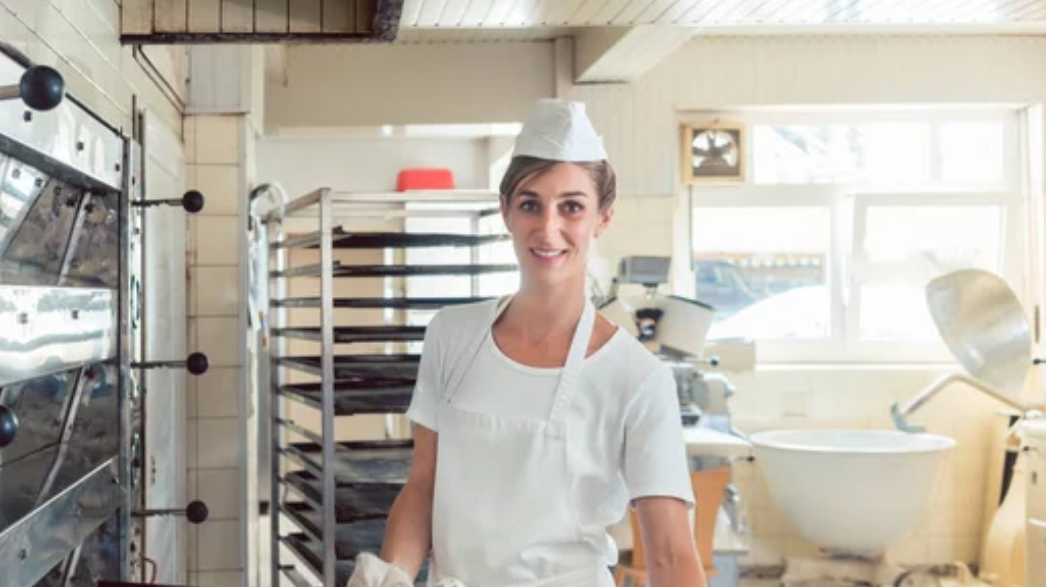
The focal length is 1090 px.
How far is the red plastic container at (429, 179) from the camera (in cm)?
651.6
